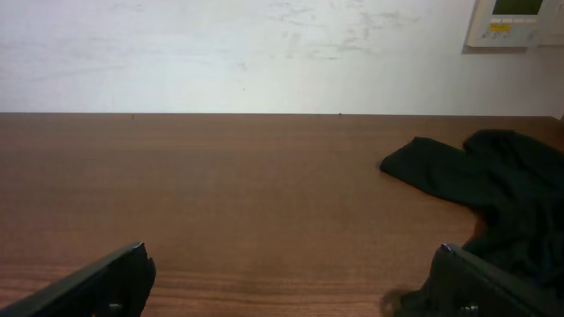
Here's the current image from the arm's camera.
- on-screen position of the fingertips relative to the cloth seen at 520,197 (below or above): Below.
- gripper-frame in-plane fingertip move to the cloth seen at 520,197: Right 28.1 centimetres / down 13.8 centimetres.
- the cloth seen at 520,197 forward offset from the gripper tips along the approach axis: 24.1 centimetres.
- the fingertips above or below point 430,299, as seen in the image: Above.
